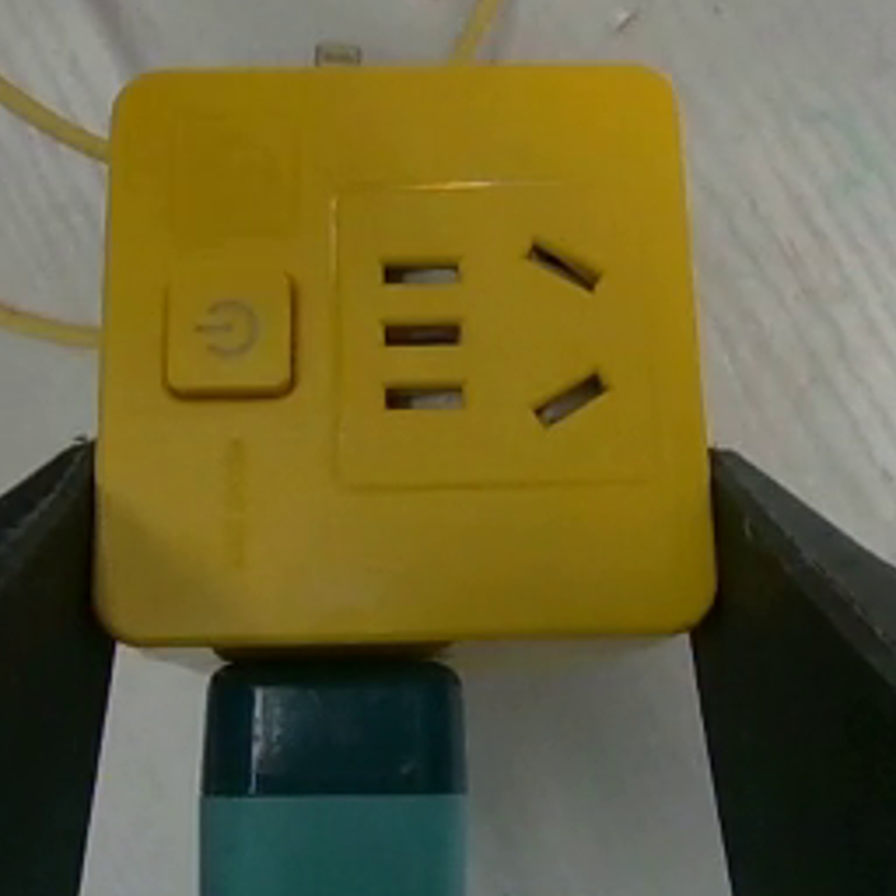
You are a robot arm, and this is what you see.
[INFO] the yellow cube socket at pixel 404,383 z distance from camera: 132mm
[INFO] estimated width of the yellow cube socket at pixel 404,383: 57mm
